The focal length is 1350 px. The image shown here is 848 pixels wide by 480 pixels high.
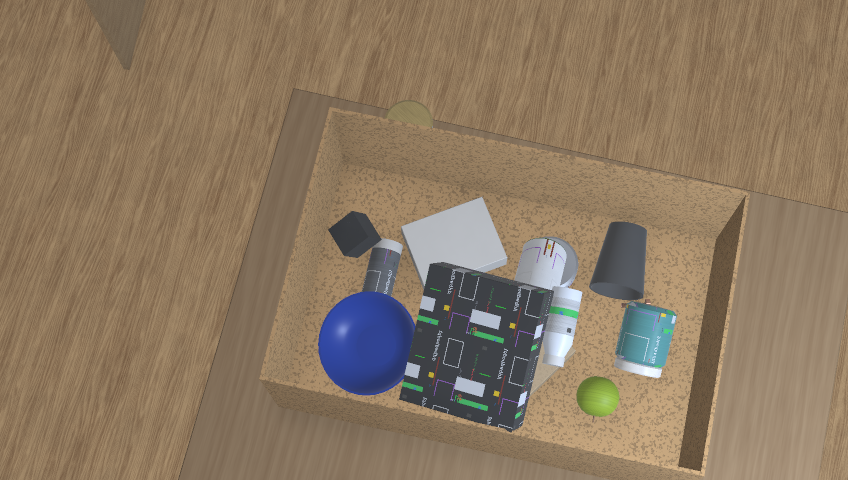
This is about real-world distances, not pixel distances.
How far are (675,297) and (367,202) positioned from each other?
1.623 ft

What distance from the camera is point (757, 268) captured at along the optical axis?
2.068 meters

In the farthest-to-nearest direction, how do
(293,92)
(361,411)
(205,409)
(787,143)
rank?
(787,143) > (293,92) > (205,409) > (361,411)

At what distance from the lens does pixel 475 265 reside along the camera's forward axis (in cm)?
203.0

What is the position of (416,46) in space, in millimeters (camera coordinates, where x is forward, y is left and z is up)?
(3209, 18, 459)

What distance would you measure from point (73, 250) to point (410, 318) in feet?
4.521

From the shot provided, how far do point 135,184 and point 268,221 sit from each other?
1.108 m

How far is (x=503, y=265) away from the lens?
6.794ft

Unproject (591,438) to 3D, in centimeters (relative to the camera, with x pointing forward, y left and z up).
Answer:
(199.4, -24.7, -29.3)

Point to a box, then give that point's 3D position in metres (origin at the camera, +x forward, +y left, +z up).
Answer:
(455, 239), at (2.043, -0.048, 0.001)

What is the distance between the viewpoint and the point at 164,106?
10.415 feet

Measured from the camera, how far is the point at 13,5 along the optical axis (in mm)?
3256

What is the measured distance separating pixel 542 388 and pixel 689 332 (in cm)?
23.9

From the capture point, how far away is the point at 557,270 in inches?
77.22

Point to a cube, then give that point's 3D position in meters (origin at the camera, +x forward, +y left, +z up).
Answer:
(354, 234), at (2.006, 0.103, 0.008)

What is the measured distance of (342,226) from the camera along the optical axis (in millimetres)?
2015

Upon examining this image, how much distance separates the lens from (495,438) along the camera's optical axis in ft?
6.059

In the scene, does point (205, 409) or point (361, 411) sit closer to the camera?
point (361, 411)

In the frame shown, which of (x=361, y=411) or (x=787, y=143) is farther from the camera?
(x=787, y=143)
